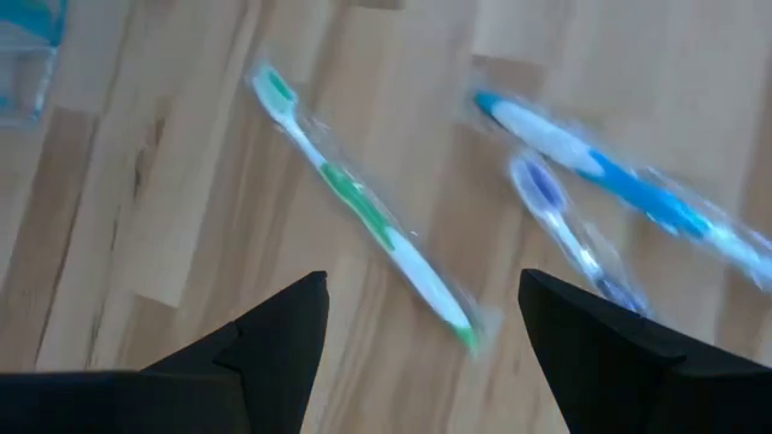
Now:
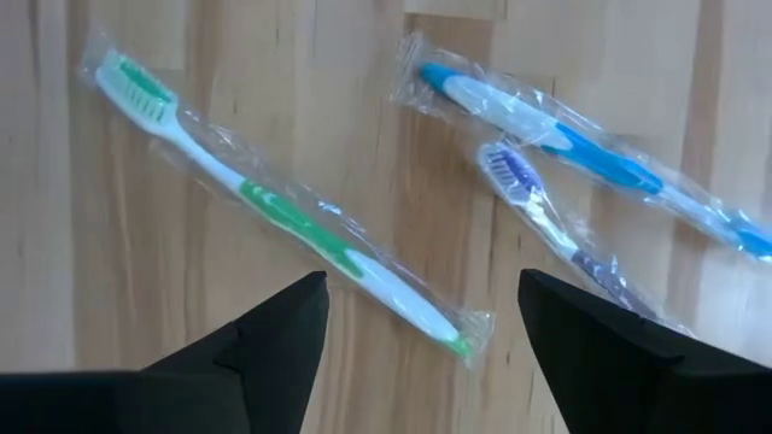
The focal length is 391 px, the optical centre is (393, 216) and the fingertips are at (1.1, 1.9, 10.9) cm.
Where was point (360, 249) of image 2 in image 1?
[396, 228]
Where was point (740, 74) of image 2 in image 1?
out of view
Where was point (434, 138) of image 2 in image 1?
[478, 151]
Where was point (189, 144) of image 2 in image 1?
[297, 131]
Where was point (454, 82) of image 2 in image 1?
[500, 107]
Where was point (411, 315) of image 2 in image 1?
[430, 296]
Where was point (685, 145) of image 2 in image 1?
[745, 194]
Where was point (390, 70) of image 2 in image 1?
[454, 95]
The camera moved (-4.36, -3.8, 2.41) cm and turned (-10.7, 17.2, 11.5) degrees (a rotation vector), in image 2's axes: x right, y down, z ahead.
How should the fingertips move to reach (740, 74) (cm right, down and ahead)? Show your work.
Same point in image 1: out of view, so can't triangulate
Depth ≈ 17.6 cm
Right of the camera ≈ 15.9 cm
Down from the camera ≈ -6.5 cm
Offset = (right, down, depth) − fingertips = (15.9, -6.5, 17.6) − (1.1, 1.9, 10.9) = (14.8, -8.4, 6.7) cm
Between the fingers? no
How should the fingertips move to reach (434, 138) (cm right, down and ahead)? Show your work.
Same point in image 1: (478, 151)
Lens distortion: small
Without the rotation = (478, 151) rotated by (10.7, -17.2, -11.5) degrees = (338, 70)
Disparity in x = 338 − 434 = -96 px
Pixels from centre = 338 − 393 = -55 px
Depth = (focal length × move right − pixels from centre × move ahead) ÷ disparity = (391 × (-4.36) − (-55) × 2.41) ÷ (-96) = (-1704.76 − (-132.55)) ÷ (-96) = -1572.21 ÷ (-96) = 16.4 cm
Right of the camera = (x − centre x) × depth ÷ focal length = (434 − 393) × 16.4 ÷ 391 = 1.7 cm
Down from the camera = (y − centre y) × depth ÷ focal length = (138 − 216) × 16.4 ÷ 391 = -3.3 cm
Offset = (right, down, depth) − fingertips = (1.7, -3.3, 16.4) − (1.1, 1.9, 10.9) = (0.6, -5.2, 5.5) cm
Between the fingers? no
